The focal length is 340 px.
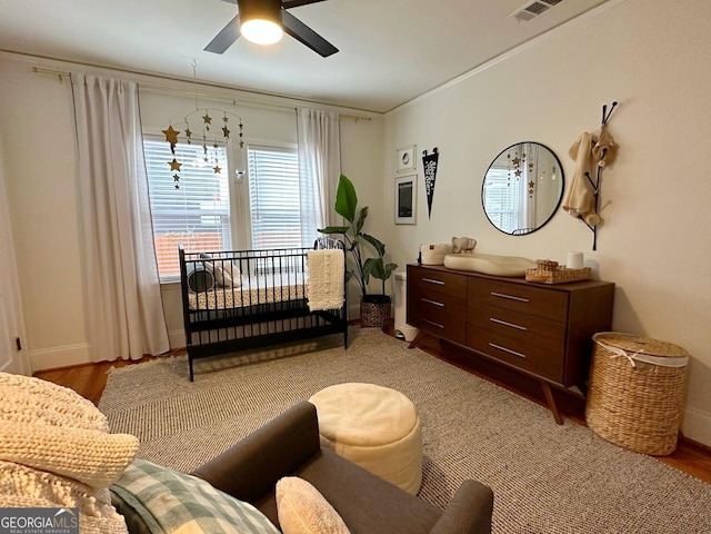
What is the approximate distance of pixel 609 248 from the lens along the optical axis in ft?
7.48

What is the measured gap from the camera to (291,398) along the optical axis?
247cm

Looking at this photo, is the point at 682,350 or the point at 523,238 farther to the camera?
the point at 523,238

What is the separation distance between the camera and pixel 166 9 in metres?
2.16

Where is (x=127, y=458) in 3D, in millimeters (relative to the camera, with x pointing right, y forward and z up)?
(-345, 520, -290)

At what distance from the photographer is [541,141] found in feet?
8.71

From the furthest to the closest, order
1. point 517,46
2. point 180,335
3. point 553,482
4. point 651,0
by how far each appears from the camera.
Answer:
point 180,335 → point 517,46 → point 651,0 → point 553,482

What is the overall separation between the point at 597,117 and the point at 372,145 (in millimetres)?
2566

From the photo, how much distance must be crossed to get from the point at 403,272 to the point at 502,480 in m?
2.40

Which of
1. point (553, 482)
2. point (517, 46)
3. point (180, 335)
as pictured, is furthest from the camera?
point (180, 335)

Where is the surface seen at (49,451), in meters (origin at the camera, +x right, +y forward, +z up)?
(-0.40, 0.45, -0.24)

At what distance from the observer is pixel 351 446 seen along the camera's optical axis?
1356 millimetres

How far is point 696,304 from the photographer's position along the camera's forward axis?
1923 mm

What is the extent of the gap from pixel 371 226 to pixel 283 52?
88.1 inches

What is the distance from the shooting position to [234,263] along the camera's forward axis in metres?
3.42

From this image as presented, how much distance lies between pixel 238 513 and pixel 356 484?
516mm

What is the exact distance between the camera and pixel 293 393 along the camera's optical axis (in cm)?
255

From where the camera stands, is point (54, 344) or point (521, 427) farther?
point (54, 344)

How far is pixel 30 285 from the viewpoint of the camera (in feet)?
9.56

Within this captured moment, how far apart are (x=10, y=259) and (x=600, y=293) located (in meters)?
4.30

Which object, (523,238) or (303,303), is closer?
(523,238)

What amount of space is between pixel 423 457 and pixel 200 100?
142 inches

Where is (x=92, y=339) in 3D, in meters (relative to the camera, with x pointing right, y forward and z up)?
(-2.37, 3.10, -0.66)
